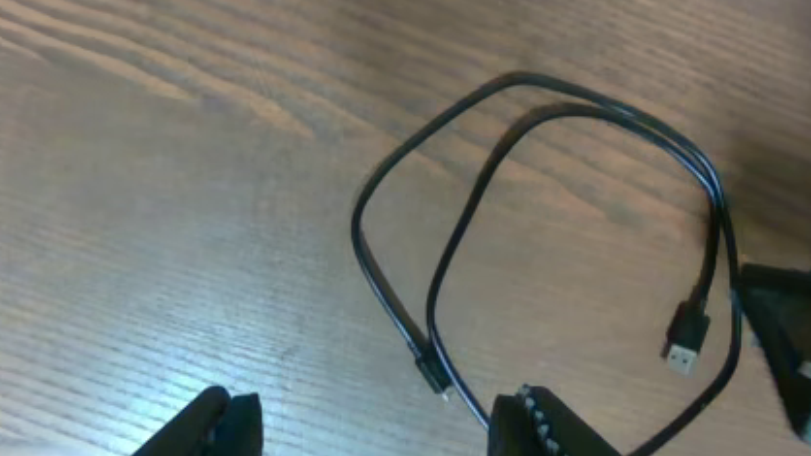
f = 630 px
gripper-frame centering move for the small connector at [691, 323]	168mm right and 135mm down.
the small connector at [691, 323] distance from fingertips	296mm.
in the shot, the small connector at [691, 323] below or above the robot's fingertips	Above.
